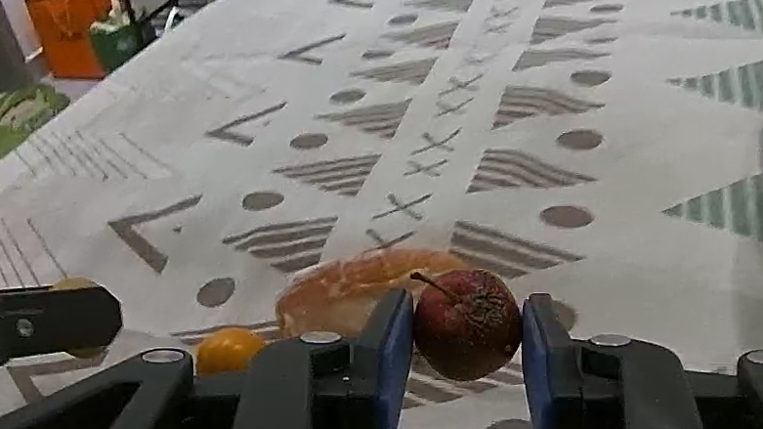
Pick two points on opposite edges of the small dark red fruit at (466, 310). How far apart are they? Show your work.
Actual size ≈ 2.0 cm
Opposite edges: (466, 270), (466, 380)
Size in the image = 380 - 270 = 110 px
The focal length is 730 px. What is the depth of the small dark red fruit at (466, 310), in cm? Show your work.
Depth = focal length * actual size / size in the image = 730 * 2.0 / 110 = 13.3 cm
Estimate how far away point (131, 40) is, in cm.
206.1
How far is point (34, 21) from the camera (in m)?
2.27
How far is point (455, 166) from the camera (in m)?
0.30
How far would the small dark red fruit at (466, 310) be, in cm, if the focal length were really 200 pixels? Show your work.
Depth = focal length * actual size / size in the image = 200 * 2.0 / 110 = 3.6 cm
